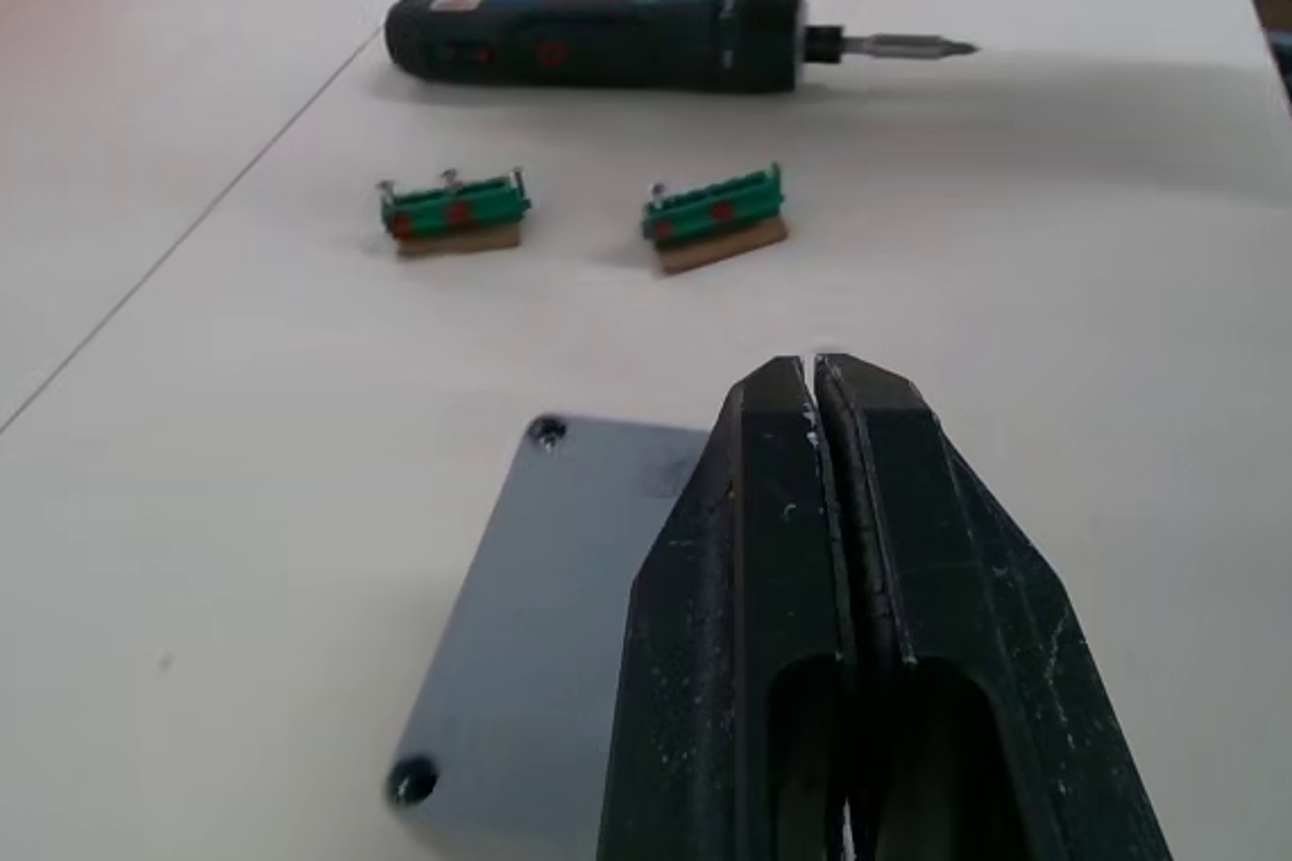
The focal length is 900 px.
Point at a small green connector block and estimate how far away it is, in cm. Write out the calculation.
Pixel: (463, 216)
Endpoints: (384, 217), (528, 205)
Apparent span = √((528 − 384)² + (217 − 205)²) = 144 px
Actual span ≈ 4.8 cm
Distance from the camera = focal length × actual span / apparent span = 900 × 4.8 / 144 = 30.0 cm
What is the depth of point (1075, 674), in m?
0.06
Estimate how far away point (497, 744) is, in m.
0.14
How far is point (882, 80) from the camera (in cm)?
37.0
